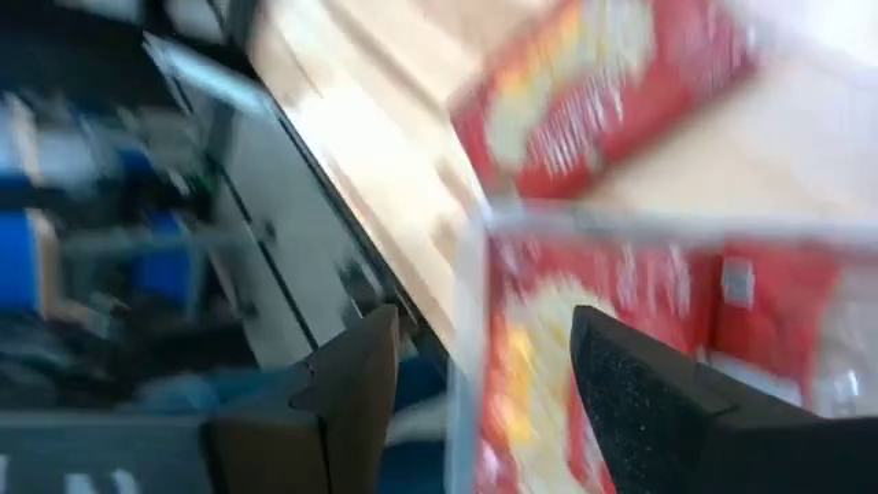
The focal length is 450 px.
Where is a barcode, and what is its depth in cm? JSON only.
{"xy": [738, 279], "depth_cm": 17.7}
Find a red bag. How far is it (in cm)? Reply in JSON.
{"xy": [618, 66], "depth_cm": 22.8}
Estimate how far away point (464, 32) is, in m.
0.324
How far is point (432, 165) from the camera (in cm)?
35.9
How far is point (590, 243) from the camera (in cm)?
20.5
